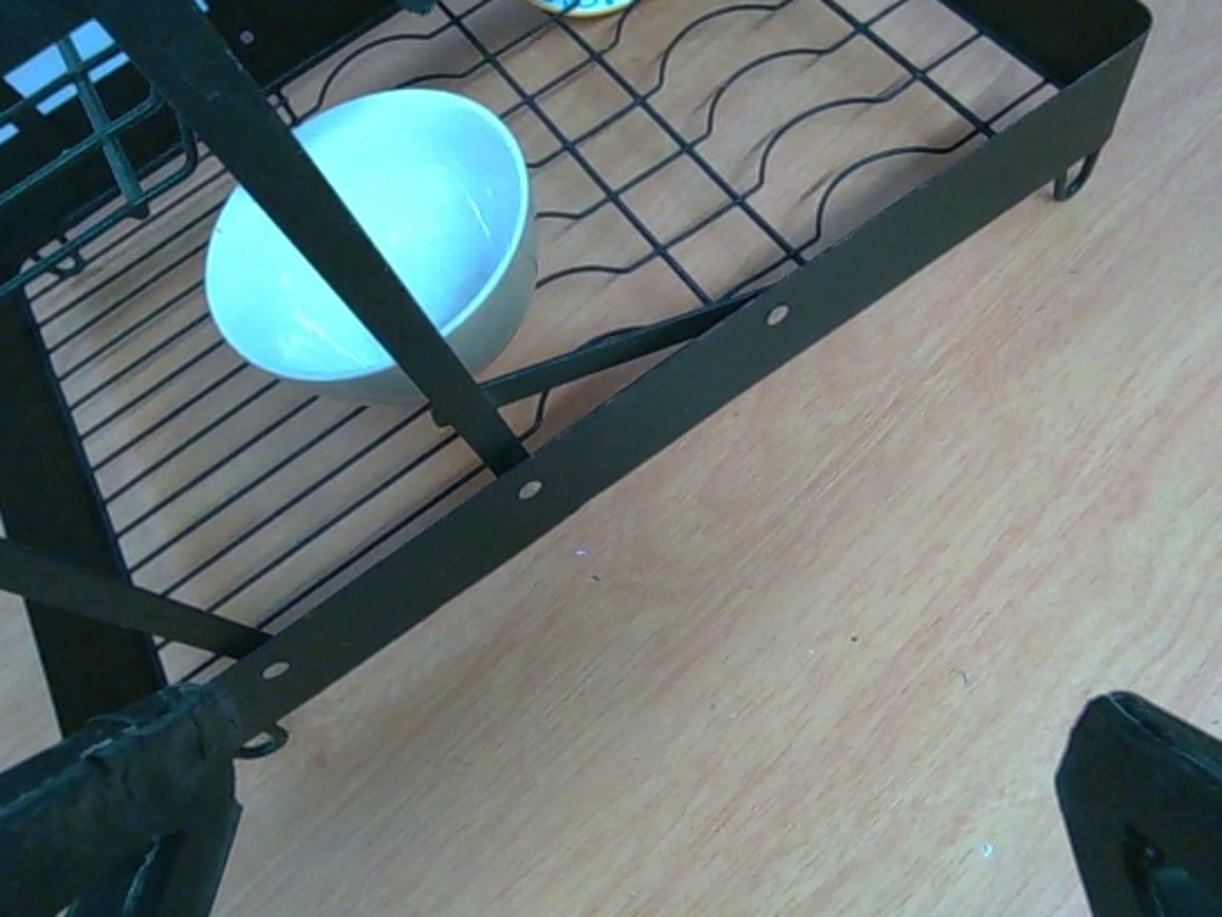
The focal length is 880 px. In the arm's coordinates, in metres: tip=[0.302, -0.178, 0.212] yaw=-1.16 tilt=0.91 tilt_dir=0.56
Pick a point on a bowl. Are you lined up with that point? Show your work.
Bowl: pixel (422, 164)
Where the gripper would land if it went straight down: (772, 810)
Offset right in the image: about -0.115 m
Offset up in the image: about 0.222 m
Image right, in the arm's axes = (cos(yaw), sin(yaw)) = (cos(-1.16), sin(-1.16)) = (0.399, -0.917)
Image up, in the arm's axes = (-sin(yaw), cos(yaw)) = (0.917, 0.399)
Move = offset right * image right + offset up * image up = -0.115 * (0.399, -0.917) + 0.222 * (0.917, 0.399) = (0.158, 0.194) m
Target = tip + move = (0.302, -0.178) + (0.158, 0.194) = (0.460, 0.016) m
Distance to move = sqrt(0.158^2 + 0.194^2) = 0.250 m
Lined up (within 0.02 m)? 0.250 >= 0.02, so no
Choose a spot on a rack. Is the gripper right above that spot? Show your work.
Rack: pixel (234, 534)
Where the gripper would land if it went straight down: (772, 810)
Offset right in the image: about -0.211 m
Offset up in the image: about 0.103 m
Image right, in the arm's axes = (cos(yaw), sin(yaw)) = (cos(-1.16), sin(-1.16)) = (0.399, -0.917)
Image up, in the arm's axes = (-sin(yaw), cos(yaw)) = (0.917, 0.399)
Move = offset right * image right + offset up * image up = -0.211 * (0.399, -0.917) + 0.103 * (0.917, 0.399) = (0.010, 0.235) m
Target = tip + move = (0.302, -0.178) + (0.010, 0.235) = (0.312, 0.057) m
Distance to move = sqrt(0.010^2 + 0.235^2) = 0.235 m
Lined up (within 0.02 m)? 0.235 >= 0.02, so no
